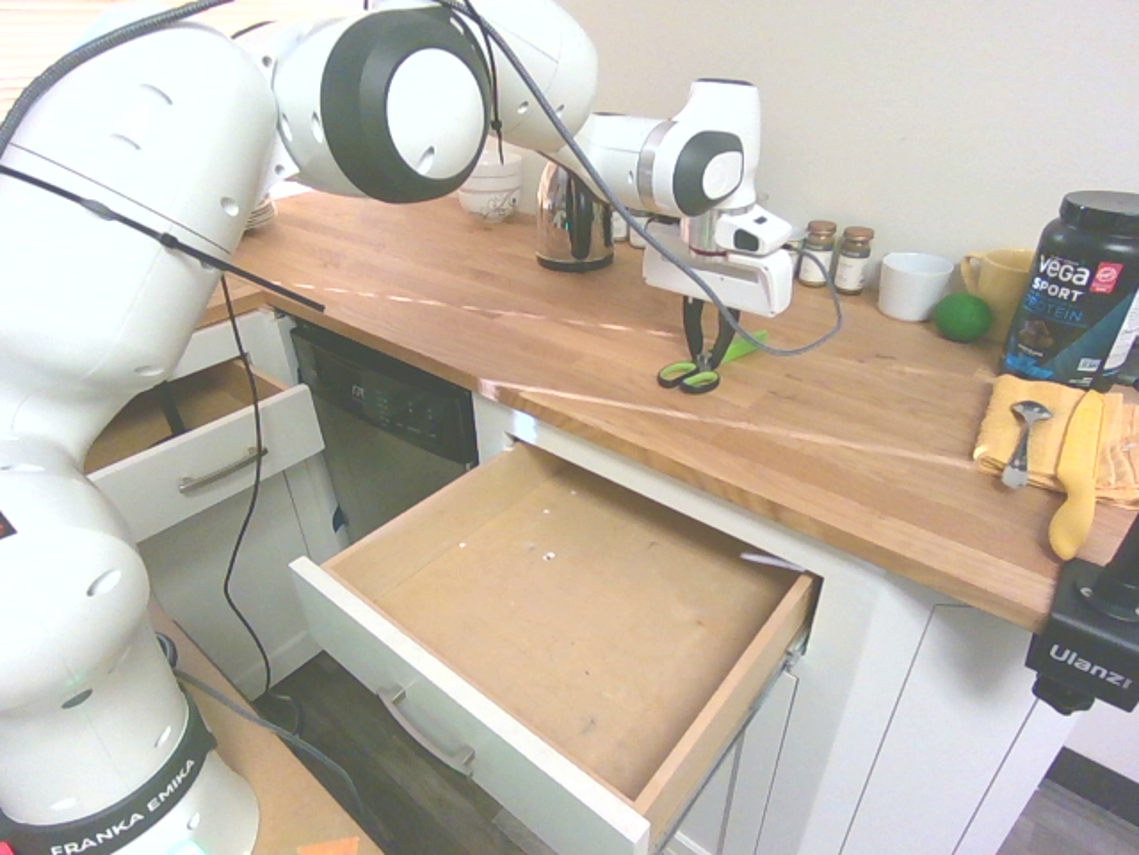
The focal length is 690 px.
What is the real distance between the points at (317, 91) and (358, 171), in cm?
4.5
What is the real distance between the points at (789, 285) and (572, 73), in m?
0.400
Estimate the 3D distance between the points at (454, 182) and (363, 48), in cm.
8.4
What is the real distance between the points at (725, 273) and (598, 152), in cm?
21.4
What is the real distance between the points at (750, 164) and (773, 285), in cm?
13.5
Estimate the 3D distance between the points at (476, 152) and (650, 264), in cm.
52.1
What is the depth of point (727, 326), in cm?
87.9
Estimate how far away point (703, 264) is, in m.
0.857
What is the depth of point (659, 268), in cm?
90.4
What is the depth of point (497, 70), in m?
0.477
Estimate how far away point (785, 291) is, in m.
0.809
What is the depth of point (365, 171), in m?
0.393
